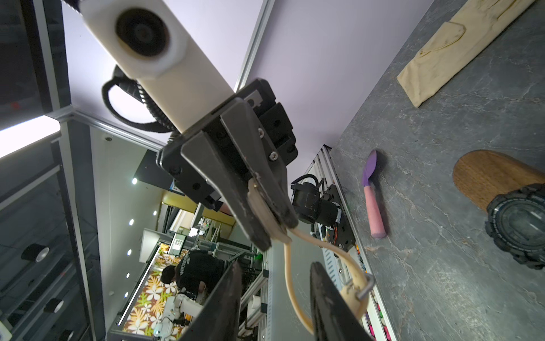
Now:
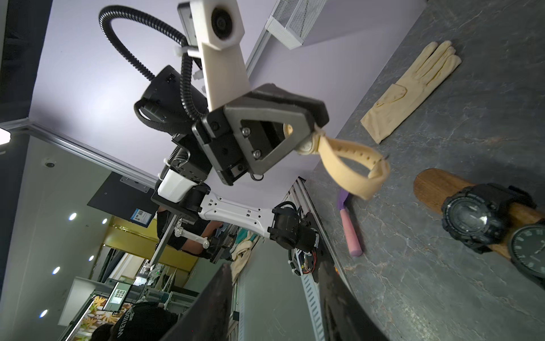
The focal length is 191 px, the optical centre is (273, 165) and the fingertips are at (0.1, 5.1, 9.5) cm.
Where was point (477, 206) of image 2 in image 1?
[543, 214]
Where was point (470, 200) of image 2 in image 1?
[533, 204]
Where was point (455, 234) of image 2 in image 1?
[501, 245]
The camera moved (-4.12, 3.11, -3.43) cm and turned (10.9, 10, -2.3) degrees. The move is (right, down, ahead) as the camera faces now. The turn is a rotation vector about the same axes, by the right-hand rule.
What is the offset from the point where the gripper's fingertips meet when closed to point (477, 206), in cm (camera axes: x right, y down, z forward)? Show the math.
Match in image 1: (543, 214)
Lens distortion: small
With the camera's turn undone = (543, 214) rotated by (-10.9, -10, 2.3) degrees = (473, 250)
Shift in y = 250 - 206 = 44 px
Pixels from centre = 250 - 165 = 85 px
Depth = (focal length · move down - pixels from centre · move ahead) / shift = (191 · 3.11 - 85 · (-3.43)) / 44 = (594.01 - (-291.55)) / 44 = 885.56 / 44 = 20.1 cm
Right of the camera ≈ 21.5 cm
Down from the camera ≈ 4.1 cm
Offset = (right, down, depth) - fingertips = (21.5, 4.1, 20.1) - (0.1, 5.1, 9.5) = (21.4, -1.0, 10.6) cm
Between the fingers? no
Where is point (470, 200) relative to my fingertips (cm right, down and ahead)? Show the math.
Match in image 1: (533, 204)
Lens distortion: small
With the camera's turn undone = (533, 204) rotated by (-10.9, -10, 2.3) degrees = (464, 241)
Shift in y = 241 - 200 = 41 px
Pixels from centre = 241 - 165 = 76 px
Depth = (focal length · move down - pixels from centre · move ahead) / shift = (191 · 3.11 - 76 · (-3.43)) / 41 = (594.01 - (-260.68)) / 41 = 854.69 / 41 = 20.8 cm
Right of the camera ≈ 21.4 cm
Down from the camera ≈ 3.5 cm
Offset = (right, down, depth) - fingertips = (21.4, 3.5, 20.8) - (0.1, 5.1, 9.5) = (21.3, -1.6, 11.3) cm
Between the fingers? no
